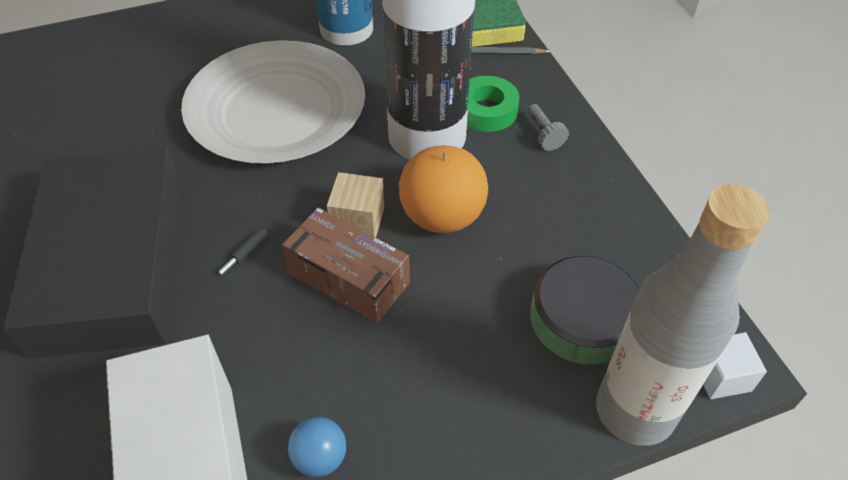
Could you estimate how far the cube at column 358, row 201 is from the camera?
~64.1 cm.
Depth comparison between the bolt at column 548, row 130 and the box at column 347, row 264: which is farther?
The bolt.
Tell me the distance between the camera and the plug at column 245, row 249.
~64.6 cm.
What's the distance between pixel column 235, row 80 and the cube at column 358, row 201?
~23.7 cm.
